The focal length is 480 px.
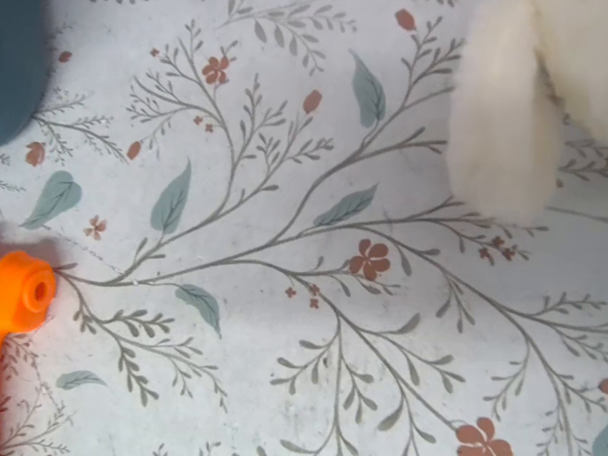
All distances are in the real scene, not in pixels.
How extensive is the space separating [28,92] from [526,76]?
0.20 m

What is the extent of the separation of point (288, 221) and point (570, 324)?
114mm

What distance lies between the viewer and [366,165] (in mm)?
203

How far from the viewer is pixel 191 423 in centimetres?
19.9

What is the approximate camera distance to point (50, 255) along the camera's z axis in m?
0.22

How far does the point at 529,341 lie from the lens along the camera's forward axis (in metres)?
0.18

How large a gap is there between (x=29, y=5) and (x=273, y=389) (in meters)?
0.19

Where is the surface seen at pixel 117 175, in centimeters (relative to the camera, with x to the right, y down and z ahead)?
(-8.7, -2.3, 22.2)

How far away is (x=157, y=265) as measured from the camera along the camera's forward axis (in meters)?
0.21

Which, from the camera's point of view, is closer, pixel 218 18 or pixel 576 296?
pixel 576 296

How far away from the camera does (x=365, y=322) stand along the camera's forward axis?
0.634 feet

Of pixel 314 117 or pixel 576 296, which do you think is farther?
pixel 314 117

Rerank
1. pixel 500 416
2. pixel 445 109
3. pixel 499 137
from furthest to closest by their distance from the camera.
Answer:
pixel 445 109
pixel 500 416
pixel 499 137

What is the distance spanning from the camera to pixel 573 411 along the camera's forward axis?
0.18 meters

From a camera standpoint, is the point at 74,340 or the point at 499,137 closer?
the point at 499,137

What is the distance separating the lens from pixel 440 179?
0.20 metres

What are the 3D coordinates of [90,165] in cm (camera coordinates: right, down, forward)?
(-10.2, -2.8, 22.5)

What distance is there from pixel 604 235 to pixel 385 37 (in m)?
0.11

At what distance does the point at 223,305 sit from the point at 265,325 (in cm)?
2.0

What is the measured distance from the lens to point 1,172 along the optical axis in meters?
0.23

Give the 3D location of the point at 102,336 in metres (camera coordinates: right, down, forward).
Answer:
(-0.091, 0.045, 0.212)

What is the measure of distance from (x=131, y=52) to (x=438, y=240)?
16.4 cm

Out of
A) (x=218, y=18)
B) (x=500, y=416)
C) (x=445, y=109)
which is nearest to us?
(x=500, y=416)
